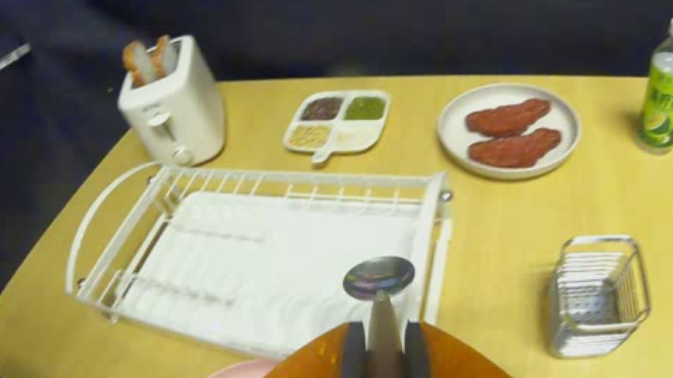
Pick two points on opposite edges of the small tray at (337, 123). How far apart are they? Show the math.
Physical span ≈ 15.4 cm
Edges: (288, 127), (383, 127)
Span in pixels = 383 - 288 = 95 px
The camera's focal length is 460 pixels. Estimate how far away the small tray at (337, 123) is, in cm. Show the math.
Depth = focal length × physical span / span in pixels = 460 × 15.4 / 95 = 74.6 cm
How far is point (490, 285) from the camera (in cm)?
44.9
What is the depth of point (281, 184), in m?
0.621
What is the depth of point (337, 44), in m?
0.868
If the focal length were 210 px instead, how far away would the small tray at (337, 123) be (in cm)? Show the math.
Depth = focal length × physical span / span in pixels = 210 × 15.4 / 95 = 34.0 cm
